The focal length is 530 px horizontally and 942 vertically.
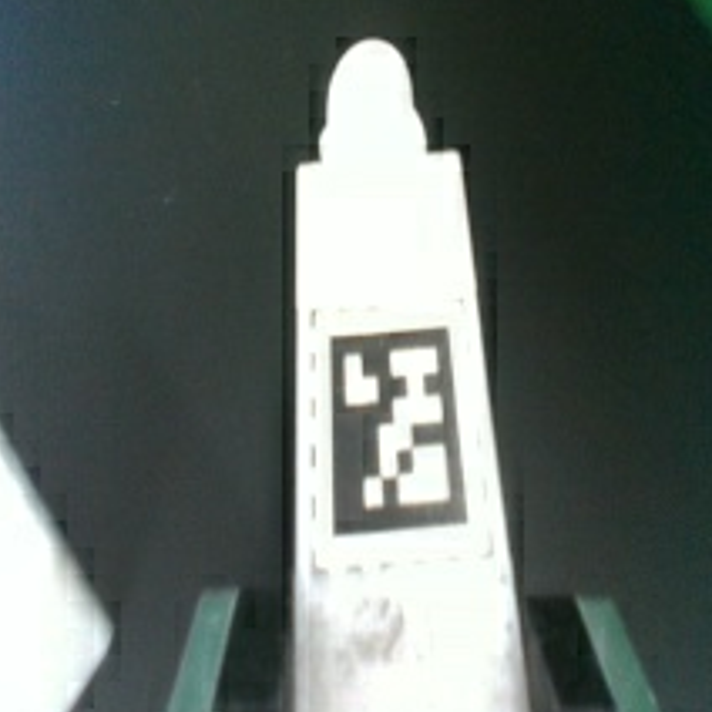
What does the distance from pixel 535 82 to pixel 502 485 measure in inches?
3.42

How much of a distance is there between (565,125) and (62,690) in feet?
0.55

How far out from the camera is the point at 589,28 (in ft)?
0.62

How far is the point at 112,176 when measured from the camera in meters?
0.17

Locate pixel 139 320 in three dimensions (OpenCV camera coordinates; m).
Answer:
(-0.061, -0.006, 0.151)

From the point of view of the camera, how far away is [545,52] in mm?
184

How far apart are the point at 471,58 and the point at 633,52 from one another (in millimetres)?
57

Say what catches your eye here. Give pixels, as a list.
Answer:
- white tagged leg (394, 354)

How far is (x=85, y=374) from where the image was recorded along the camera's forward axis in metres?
0.15

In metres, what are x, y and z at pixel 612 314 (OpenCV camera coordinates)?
(0.074, -0.007, 0.151)

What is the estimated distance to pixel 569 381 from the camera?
144 millimetres

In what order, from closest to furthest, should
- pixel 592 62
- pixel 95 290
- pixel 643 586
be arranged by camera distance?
pixel 643 586, pixel 95 290, pixel 592 62

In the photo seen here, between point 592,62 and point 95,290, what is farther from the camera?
point 592,62

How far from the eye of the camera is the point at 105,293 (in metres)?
0.15

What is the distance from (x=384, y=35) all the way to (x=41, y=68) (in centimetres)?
11.7

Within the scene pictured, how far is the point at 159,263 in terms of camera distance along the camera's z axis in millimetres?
157

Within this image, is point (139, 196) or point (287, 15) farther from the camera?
point (287, 15)

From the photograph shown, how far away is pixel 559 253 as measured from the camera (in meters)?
0.16
